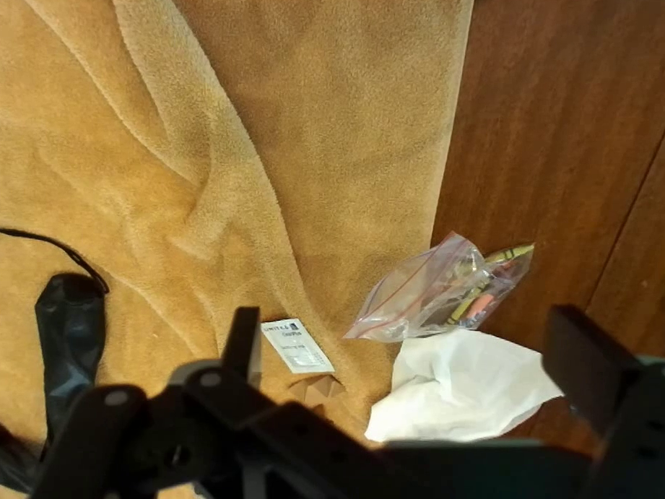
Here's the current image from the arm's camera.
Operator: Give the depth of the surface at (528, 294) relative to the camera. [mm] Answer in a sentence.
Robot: The camera sees the surface at (528, 294) at a depth of 542 mm.
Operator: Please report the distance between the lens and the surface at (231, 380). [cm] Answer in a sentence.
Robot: The surface at (231, 380) lies at roughly 11 cm from the camera.
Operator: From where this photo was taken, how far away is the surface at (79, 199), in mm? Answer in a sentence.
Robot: The surface at (79, 199) sits 525 mm from the camera.
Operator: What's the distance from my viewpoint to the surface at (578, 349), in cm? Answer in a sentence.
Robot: The surface at (578, 349) has a depth from the camera of 14 cm.
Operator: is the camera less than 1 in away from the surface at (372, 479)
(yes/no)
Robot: no
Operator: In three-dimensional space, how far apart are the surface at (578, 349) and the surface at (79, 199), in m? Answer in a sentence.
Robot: Measured point to point, the surface at (578, 349) and the surface at (79, 199) are 0.50 m apart.
